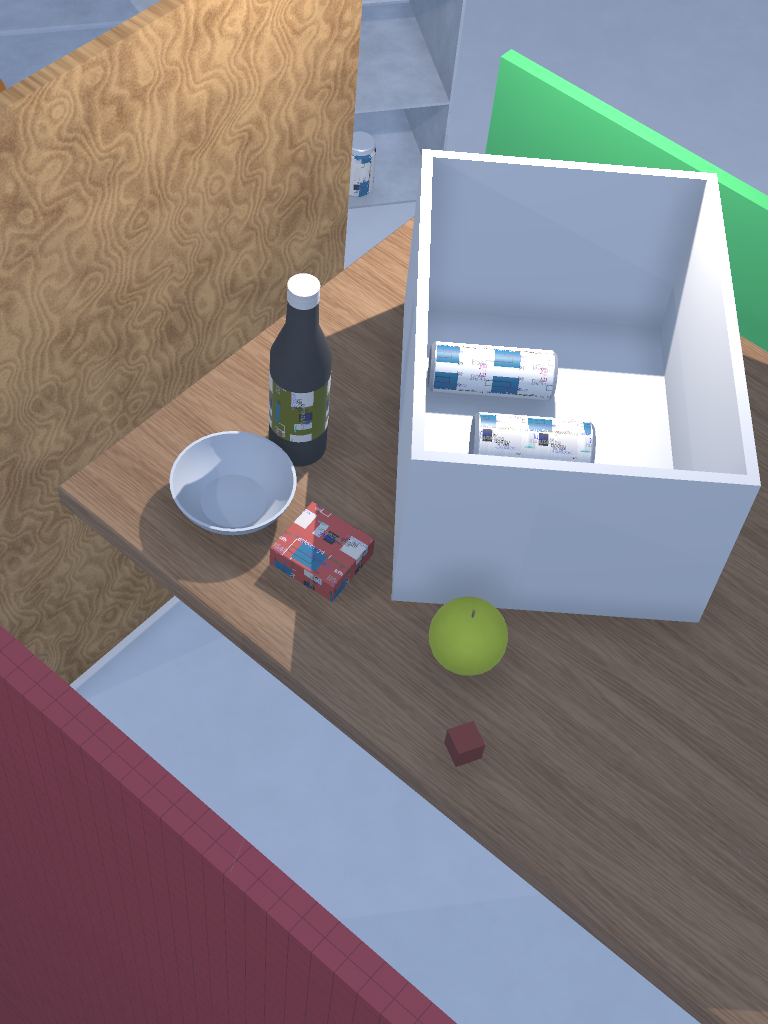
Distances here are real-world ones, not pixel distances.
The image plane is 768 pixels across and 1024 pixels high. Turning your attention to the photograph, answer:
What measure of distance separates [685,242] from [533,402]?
23.2 centimetres

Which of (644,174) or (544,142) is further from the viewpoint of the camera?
(544,142)

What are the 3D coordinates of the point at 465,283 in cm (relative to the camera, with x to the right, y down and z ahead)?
(9.0, -25.1, 162.7)

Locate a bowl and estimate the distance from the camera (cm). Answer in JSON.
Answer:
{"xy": [233, 482], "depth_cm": 149.8}

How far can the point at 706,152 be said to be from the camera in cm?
305.6

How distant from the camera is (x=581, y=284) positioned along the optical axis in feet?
5.319

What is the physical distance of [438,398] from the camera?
5.201 feet

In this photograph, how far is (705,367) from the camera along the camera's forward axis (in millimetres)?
1446

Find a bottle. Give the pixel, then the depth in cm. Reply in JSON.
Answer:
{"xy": [300, 376], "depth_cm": 140.9}

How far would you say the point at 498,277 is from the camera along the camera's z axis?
1618mm

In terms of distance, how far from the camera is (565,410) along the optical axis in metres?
1.588

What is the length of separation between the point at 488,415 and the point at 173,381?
596 mm

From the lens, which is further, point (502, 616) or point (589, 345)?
point (589, 345)

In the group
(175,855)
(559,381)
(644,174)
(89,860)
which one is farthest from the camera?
(559,381)

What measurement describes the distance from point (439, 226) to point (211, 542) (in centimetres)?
41.5

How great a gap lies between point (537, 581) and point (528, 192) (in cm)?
41.2

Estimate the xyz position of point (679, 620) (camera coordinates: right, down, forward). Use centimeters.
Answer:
(28.7, 10.5, 144.1)

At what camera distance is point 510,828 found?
1.300m

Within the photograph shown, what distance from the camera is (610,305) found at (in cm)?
164.5
